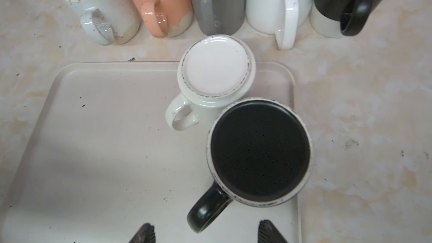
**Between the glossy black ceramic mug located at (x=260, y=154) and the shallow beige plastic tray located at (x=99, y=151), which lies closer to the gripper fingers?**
glossy black ceramic mug

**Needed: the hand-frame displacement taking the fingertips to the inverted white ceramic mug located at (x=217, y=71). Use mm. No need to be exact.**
14 right, then 38 up, then 136 forward

